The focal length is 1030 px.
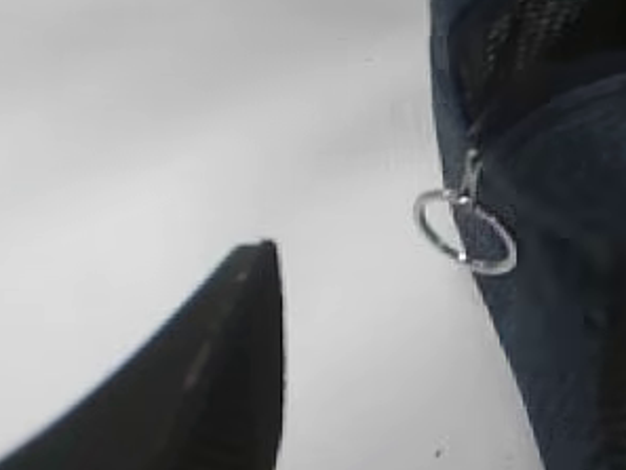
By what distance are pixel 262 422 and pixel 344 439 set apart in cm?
19.0

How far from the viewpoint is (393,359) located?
0.310 m

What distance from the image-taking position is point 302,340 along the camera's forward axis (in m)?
0.319

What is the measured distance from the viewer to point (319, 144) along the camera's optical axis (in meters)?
0.361

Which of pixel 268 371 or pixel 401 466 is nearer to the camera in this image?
pixel 268 371

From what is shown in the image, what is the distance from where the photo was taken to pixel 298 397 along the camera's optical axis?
0.308 metres

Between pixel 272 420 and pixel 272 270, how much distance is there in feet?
0.054

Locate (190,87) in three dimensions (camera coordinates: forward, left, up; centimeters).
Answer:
(38.6, 4.5, 5.4)

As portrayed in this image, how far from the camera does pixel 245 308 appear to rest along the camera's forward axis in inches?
4.07

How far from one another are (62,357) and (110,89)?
0.356 feet

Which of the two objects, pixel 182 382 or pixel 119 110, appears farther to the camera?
pixel 119 110

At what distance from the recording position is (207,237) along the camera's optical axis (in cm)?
34.8

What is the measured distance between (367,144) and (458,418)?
10.4cm

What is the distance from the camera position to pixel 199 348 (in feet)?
0.317

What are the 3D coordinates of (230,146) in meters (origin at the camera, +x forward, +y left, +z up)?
(0.368, 0.029, 0.031)

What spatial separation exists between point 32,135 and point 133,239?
64 mm

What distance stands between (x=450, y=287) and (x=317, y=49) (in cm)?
11.5

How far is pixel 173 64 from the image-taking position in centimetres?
39.4

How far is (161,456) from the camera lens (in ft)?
0.267

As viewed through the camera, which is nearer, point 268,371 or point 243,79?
point 268,371

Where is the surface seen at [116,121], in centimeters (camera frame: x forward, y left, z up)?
(38.3, 7.0, 4.1)
